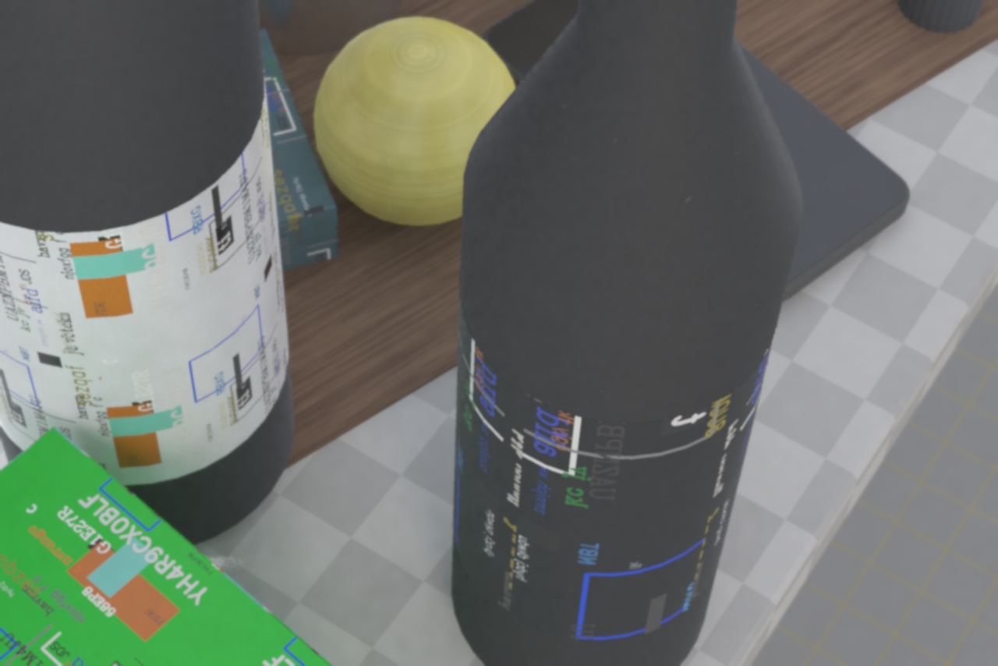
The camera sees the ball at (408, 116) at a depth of 63.9 cm.
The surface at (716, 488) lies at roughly 51.7 cm from the camera.
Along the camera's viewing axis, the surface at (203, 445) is 57.9 cm out.
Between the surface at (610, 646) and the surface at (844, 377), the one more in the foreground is the surface at (610, 646).
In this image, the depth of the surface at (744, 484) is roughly 63.9 cm.
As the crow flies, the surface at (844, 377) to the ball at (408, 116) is 16.1 cm.
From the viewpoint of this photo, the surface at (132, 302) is 51.6 cm away.
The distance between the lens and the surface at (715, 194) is 43.0 cm.
